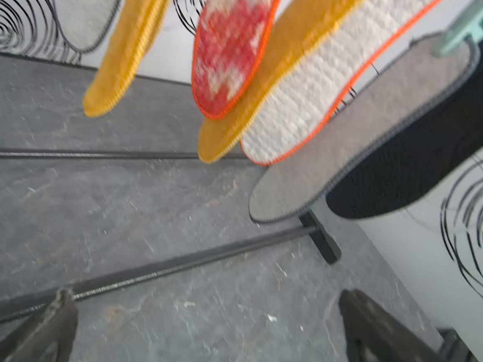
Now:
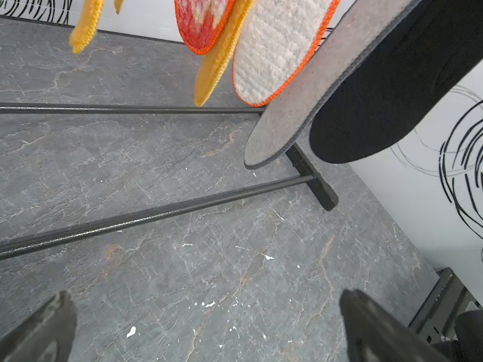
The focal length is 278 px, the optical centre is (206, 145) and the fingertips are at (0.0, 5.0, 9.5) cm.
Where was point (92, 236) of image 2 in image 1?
[93, 296]
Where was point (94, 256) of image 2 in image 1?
[94, 318]
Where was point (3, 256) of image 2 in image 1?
[1, 321]
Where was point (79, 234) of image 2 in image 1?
[80, 294]
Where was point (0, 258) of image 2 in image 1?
out of view
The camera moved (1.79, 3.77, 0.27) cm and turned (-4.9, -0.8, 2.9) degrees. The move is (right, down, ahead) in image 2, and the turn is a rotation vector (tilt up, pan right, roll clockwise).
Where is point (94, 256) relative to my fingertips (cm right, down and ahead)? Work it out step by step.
In image 1: (94, 318)
Lens distortion: small, but non-square pixels can throw off triangulation
Depth ≈ 31.8 cm
Right of the camera ≈ -12.9 cm
Down from the camera ≈ 11.9 cm
From the fingertips = (right, down, depth) − fingertips = (-12.9, 11.9, 31.8) − (0.0, 5.0, 9.5) = (-12.9, 6.9, 22.3) cm
Between the fingers? no
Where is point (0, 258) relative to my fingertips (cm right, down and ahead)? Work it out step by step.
In image 1: out of view, so can't triangulate
Depth ≈ 26.7 cm
Right of the camera ≈ -19.9 cm
Down from the camera ≈ 10.2 cm
From the fingertips = (right, down, depth) − fingertips = (-19.9, 10.2, 26.7) − (0.0, 5.0, 9.5) = (-19.9, 5.2, 17.2) cm
Between the fingers? no
